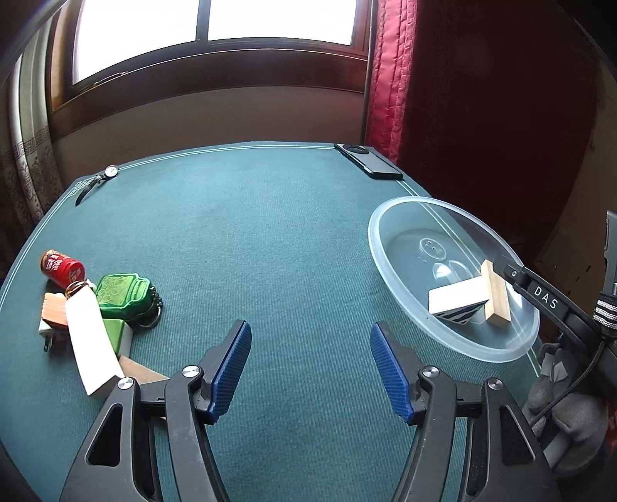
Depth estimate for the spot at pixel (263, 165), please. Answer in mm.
368
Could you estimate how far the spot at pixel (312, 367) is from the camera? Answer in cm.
15.3
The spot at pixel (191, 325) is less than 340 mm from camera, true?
yep
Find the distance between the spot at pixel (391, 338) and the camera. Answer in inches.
3.9
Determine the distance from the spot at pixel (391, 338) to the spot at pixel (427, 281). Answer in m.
0.150
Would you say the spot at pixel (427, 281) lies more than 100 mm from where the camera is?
yep
